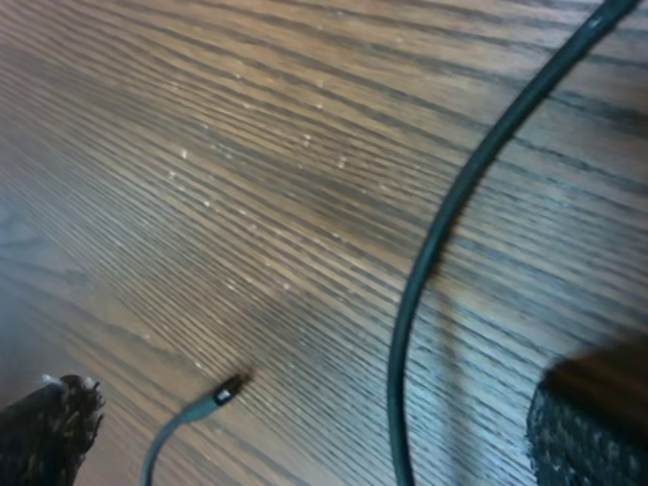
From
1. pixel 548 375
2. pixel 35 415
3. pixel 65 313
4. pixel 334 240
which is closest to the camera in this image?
pixel 35 415

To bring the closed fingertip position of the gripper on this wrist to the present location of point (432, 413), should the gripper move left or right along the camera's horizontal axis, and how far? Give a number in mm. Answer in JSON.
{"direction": "right", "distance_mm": 29}

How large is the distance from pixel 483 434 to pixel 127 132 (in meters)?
0.16

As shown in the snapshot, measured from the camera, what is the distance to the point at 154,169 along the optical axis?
161 millimetres

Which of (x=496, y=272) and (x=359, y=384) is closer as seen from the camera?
(x=496, y=272)

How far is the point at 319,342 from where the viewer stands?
0.428 ft

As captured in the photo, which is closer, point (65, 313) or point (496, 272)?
point (496, 272)

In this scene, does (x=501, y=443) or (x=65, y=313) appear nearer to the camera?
(x=501, y=443)

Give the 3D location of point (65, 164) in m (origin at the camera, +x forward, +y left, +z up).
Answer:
(0.200, 0.120, 0.037)

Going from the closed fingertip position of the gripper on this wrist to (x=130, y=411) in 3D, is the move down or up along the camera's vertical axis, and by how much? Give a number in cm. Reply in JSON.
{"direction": "down", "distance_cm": 4.6}

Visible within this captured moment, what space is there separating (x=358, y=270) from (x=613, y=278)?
57 mm

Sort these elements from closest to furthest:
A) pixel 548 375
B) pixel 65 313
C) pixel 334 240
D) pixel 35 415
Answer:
pixel 35 415 → pixel 548 375 → pixel 334 240 → pixel 65 313

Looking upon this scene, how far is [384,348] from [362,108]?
63 millimetres

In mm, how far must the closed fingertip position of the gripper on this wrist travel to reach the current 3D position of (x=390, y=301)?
33

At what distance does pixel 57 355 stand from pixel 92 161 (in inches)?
5.02

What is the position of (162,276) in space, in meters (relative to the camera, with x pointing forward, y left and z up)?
(0.171, 0.063, -0.013)

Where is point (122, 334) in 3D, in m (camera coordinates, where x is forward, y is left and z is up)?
(0.198, 0.092, -0.041)

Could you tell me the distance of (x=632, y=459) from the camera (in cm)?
6.7

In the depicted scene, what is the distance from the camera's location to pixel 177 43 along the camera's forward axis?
142mm

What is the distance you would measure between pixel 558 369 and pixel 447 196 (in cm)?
4.4

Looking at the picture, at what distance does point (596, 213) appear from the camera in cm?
8.4

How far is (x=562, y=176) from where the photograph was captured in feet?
0.28

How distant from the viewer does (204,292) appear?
6.20 inches

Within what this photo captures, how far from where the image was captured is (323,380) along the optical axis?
0.13 m

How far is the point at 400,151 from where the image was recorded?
0.344 feet

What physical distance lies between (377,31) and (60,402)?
103mm

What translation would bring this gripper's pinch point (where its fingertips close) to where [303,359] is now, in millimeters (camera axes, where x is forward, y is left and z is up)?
(41, 5, -2)
